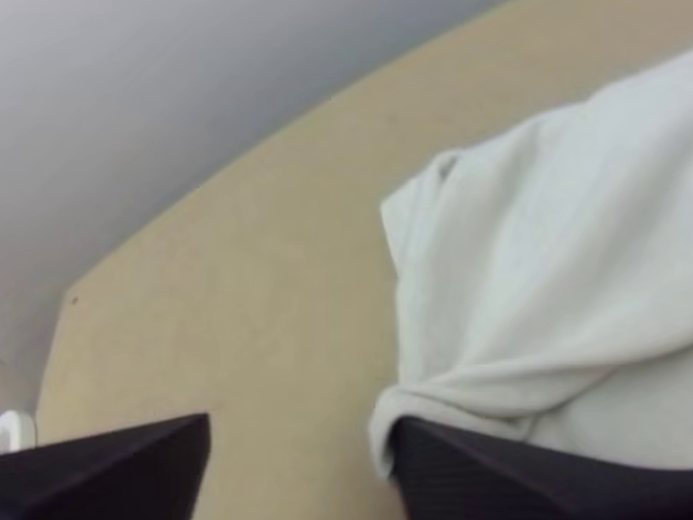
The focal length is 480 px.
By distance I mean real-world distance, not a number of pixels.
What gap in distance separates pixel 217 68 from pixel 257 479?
14.20 inches

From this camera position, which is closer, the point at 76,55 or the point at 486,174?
the point at 486,174

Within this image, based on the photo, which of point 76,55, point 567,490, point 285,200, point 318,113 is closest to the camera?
point 567,490

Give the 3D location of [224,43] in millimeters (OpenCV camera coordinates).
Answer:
(-103, -195, 382)

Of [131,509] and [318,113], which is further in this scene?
[318,113]

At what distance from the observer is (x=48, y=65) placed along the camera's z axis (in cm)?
35.2

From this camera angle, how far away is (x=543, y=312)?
0.114 m

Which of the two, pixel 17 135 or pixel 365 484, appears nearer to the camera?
pixel 365 484

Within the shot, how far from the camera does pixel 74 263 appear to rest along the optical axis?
0.501 m

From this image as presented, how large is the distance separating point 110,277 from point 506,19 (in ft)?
1.095

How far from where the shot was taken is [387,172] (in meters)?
0.226

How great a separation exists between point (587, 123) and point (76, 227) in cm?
50.6

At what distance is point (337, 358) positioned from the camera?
17.2cm

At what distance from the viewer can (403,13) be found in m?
0.391

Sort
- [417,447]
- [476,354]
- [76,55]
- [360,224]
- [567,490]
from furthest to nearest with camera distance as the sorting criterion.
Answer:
[76,55]
[360,224]
[476,354]
[417,447]
[567,490]

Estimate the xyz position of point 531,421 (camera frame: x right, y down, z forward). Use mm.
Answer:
(50, 42, 115)

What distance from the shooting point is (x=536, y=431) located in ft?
0.374

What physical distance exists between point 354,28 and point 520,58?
20.9cm

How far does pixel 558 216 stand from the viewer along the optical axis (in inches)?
4.90

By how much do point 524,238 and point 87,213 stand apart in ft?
1.553

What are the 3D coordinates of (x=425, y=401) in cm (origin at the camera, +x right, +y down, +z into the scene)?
(2.0, 3.5, 11.5)

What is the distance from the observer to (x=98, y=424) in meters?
0.223

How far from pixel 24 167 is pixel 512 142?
1.551 ft
